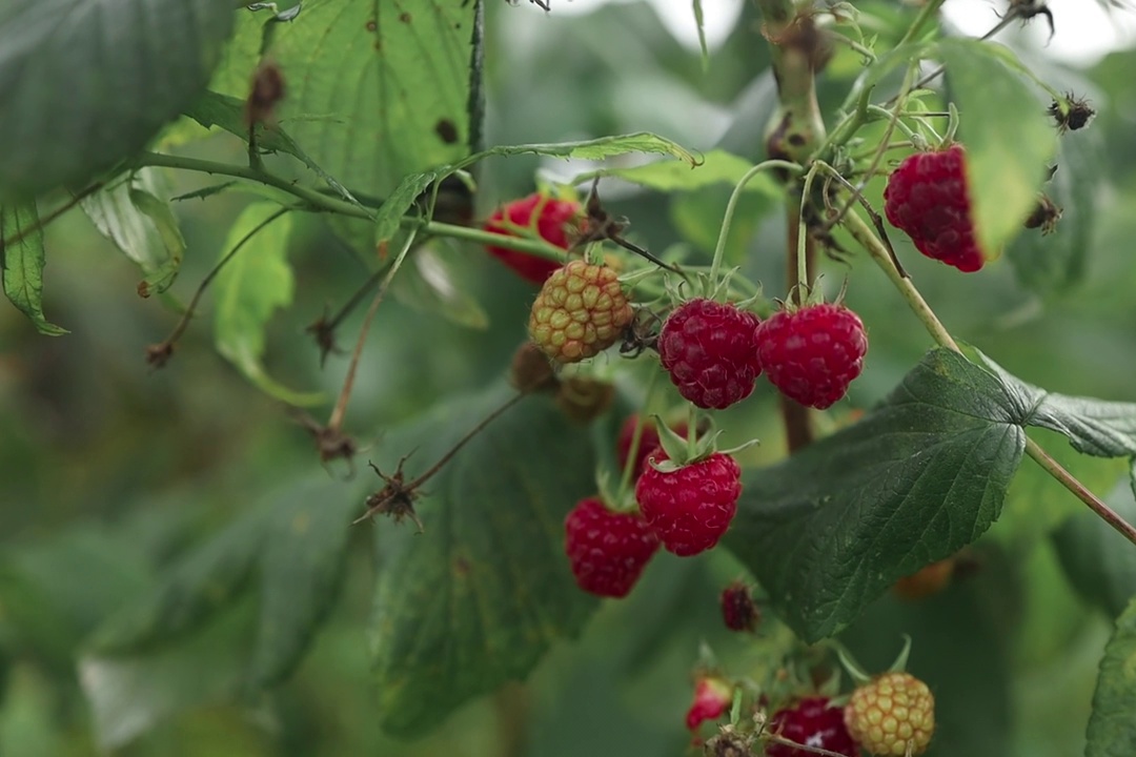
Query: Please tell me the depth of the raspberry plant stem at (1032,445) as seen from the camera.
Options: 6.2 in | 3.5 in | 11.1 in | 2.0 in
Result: 11.1 in
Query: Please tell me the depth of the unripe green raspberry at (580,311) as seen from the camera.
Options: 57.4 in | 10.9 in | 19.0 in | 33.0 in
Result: 10.9 in
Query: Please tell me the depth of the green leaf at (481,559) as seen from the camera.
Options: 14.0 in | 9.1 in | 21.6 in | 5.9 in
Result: 14.0 in
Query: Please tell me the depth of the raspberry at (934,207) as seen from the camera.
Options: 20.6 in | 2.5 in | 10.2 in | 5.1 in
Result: 10.2 in
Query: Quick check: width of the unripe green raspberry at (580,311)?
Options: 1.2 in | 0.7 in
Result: 0.7 in
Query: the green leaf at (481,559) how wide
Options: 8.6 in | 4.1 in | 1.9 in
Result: 1.9 in
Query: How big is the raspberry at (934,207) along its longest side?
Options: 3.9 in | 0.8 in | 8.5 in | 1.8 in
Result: 0.8 in
